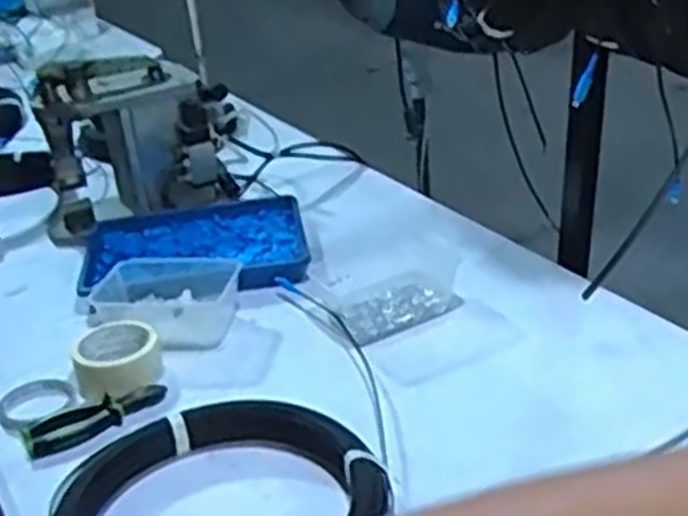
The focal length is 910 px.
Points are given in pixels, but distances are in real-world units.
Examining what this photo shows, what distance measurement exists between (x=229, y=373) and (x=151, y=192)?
482 millimetres

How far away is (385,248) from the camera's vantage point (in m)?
1.302

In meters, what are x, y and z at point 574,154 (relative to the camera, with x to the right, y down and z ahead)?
(0.317, -0.142, 1.242)

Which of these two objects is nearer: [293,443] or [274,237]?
[293,443]

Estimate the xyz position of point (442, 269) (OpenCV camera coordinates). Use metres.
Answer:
(0.132, 0.015, 1.218)

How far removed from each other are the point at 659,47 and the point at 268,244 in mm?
681

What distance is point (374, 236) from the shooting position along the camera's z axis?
4.471ft

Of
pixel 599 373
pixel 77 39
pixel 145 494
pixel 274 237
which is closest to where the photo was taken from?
pixel 145 494

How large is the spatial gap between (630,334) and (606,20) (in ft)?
1.207

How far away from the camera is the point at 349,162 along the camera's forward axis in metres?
1.665

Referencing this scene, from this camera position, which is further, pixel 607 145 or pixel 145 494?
pixel 607 145

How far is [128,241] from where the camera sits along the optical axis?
142.0 centimetres

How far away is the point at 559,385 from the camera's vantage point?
1.043m

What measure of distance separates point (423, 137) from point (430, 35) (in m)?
1.298

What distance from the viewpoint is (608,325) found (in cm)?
107.8

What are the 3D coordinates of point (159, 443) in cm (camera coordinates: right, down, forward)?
(-19.0, 19.1, 94.4)

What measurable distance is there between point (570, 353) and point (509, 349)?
0.243 ft

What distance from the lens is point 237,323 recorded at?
47.87 inches

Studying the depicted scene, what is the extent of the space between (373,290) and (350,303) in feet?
0.136

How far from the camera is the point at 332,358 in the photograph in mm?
1118

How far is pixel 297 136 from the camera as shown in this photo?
1.605 meters

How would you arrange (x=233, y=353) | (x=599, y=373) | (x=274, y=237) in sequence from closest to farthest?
(x=599, y=373)
(x=233, y=353)
(x=274, y=237)
